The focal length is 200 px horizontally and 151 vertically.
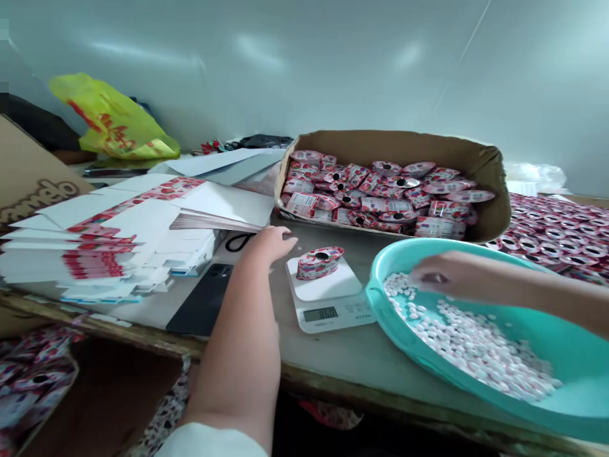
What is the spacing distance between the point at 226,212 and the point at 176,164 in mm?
464

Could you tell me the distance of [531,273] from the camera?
0.205 metres

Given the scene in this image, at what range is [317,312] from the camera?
329 millimetres

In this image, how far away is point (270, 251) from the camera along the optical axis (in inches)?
13.36

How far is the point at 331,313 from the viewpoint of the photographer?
0.330m

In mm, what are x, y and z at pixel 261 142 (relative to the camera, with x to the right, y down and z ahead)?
(-211, -555, 967)

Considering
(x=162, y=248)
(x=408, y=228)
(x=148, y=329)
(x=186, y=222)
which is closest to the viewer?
(x=148, y=329)

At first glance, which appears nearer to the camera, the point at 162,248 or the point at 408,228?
the point at 162,248

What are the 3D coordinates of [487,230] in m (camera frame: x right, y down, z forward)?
(0.423, 0.006, 0.465)

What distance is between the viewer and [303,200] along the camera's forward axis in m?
0.511

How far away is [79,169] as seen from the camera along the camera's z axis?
83.3 centimetres

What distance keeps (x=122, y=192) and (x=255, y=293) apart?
0.422 m

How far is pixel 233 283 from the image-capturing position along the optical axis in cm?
29.1

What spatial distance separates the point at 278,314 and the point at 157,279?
8.57 inches

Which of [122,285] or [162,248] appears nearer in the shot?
[122,285]

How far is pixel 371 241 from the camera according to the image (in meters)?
0.577

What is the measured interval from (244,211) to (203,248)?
0.519 ft

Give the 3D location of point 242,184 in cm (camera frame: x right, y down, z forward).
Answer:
(-18.8, -17.8, 60.1)

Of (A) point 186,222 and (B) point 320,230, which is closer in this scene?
(A) point 186,222

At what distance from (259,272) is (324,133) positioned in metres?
0.532

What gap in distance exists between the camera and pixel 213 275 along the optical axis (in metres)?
0.400

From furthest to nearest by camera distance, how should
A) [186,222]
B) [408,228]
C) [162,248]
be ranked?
[408,228] > [186,222] > [162,248]

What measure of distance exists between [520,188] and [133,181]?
1437 millimetres
